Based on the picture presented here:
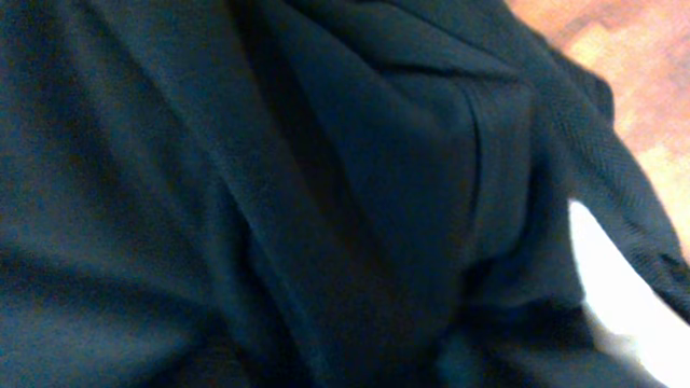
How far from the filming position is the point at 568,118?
95mm

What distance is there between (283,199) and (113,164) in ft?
0.183

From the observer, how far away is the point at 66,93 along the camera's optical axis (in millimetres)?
105

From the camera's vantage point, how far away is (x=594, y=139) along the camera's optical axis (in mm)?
94

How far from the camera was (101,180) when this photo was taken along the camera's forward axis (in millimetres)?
104

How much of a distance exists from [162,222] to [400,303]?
7.1 centimetres

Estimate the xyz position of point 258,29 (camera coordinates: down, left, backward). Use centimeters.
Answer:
(-4.5, 2.3, -9.7)

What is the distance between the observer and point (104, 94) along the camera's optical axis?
0.341ft

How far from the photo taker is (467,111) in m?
0.094

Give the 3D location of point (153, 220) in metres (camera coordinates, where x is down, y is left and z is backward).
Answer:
(0.008, 0.055, -0.102)

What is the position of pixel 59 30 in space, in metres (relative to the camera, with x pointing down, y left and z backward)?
(-0.049, 0.085, -0.105)

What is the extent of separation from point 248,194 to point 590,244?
94mm

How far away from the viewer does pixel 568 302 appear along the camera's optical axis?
0.093 meters

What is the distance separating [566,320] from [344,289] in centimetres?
6.0

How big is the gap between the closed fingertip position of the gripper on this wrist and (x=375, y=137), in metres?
0.051

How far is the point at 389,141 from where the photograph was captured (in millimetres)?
96

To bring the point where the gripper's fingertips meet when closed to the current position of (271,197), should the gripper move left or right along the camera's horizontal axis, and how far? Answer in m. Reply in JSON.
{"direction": "left", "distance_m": 0.018}

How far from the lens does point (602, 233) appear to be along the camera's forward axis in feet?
0.312

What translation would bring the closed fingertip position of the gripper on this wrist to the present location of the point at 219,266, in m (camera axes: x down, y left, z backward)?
(-0.014, 0.033, -0.001)

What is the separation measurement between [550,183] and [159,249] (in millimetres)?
112

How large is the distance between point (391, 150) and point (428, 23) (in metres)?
0.040
